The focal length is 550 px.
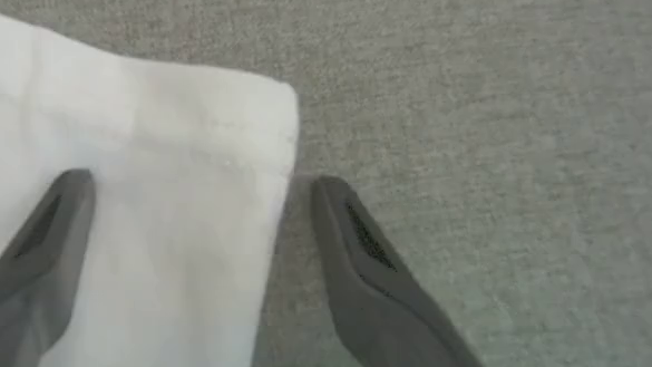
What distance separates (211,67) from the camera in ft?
0.371

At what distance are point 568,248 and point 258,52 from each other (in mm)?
71

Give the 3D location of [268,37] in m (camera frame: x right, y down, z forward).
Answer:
(-0.012, -0.031, 0.117)

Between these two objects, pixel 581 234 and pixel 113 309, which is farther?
pixel 581 234

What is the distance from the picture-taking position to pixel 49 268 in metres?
0.078

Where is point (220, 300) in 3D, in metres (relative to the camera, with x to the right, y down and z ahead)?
(-0.020, 0.022, 0.104)

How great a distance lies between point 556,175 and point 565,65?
0.078 feet

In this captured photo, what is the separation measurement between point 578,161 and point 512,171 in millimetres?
14

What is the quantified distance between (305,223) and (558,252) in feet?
0.157

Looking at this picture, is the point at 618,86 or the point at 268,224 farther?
the point at 618,86

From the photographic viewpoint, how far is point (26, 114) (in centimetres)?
10.0

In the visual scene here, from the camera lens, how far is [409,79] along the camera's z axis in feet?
0.397

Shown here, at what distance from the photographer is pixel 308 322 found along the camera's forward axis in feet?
0.355

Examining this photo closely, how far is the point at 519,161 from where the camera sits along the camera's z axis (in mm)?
122

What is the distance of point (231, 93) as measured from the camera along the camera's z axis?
110mm

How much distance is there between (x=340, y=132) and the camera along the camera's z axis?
0.116m

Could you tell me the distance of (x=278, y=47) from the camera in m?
0.117

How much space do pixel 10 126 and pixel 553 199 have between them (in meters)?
0.109

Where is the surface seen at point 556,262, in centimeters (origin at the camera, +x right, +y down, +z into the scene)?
(4.2, 1.5, 12.0)

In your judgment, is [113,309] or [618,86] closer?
[113,309]

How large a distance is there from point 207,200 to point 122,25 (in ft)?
0.145
